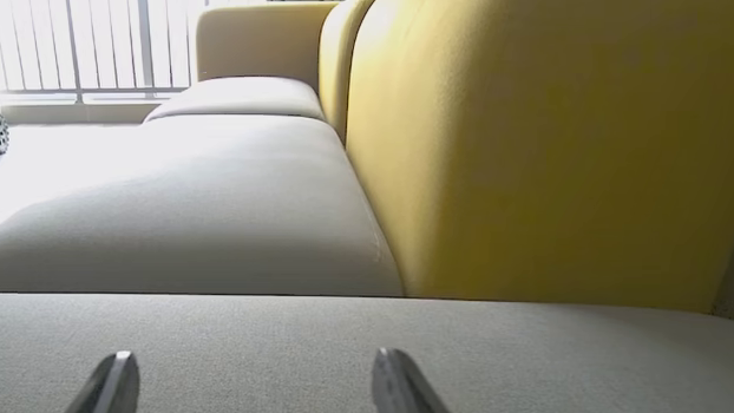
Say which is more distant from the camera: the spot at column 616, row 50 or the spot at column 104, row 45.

spot at column 104, row 45

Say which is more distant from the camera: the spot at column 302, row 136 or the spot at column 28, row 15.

spot at column 28, row 15

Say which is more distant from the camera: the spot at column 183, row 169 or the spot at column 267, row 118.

spot at column 267, row 118

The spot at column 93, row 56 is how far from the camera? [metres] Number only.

3.36

